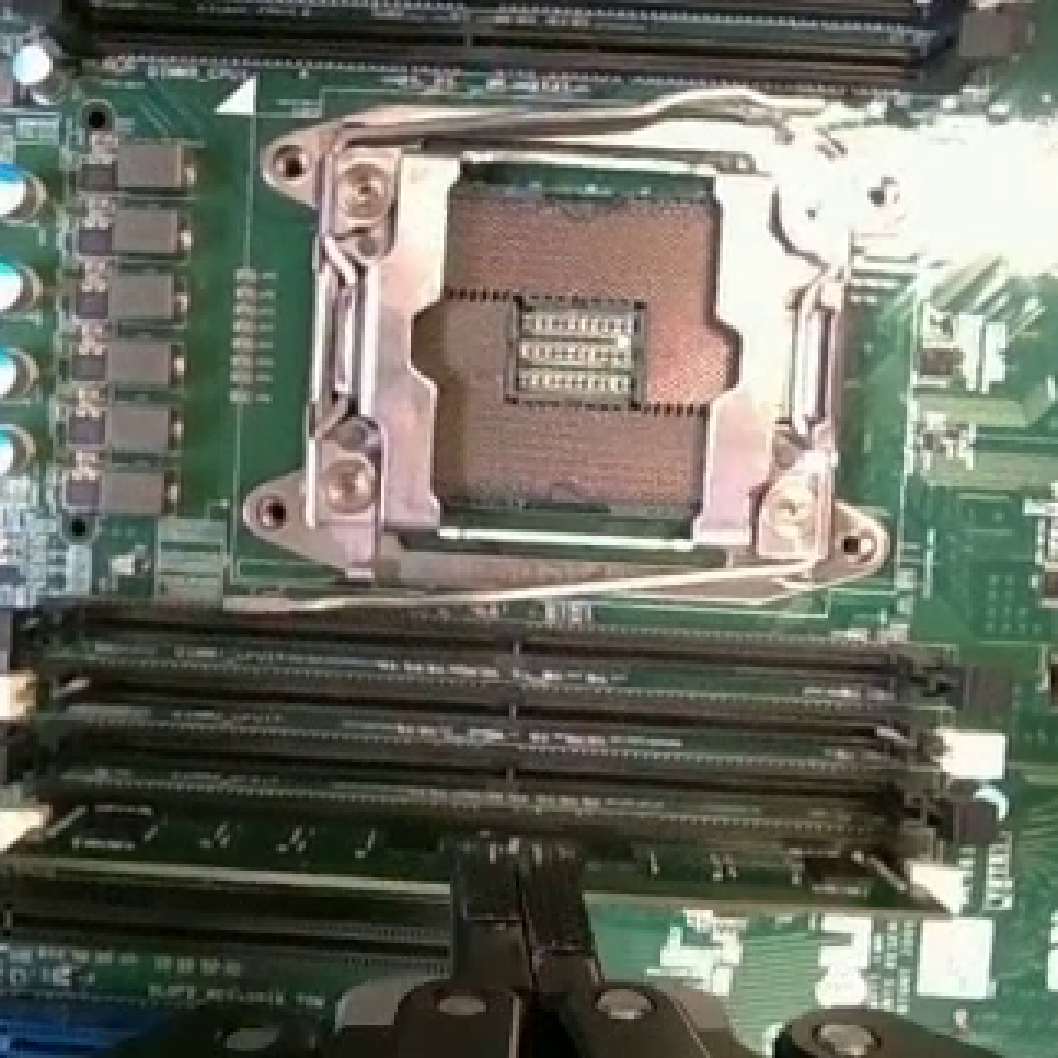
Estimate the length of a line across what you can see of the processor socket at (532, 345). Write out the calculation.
Real span ≈ 8.1 cm
Edges: (317, 345), (836, 345)
Apparent span = 836 - 317 = 519 px
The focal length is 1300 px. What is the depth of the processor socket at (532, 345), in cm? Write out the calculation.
Depth = focal length × real span / apparent span = 1300 × 8.1 / 519 = 20.3 cm
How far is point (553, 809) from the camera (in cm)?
20.8
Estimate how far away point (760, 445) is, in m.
0.200
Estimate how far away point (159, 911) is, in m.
0.204
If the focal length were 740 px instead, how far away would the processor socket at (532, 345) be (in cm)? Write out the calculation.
Depth = focal length × real span / apparent span = 740 × 8.1 / 519 = 11.5 cm
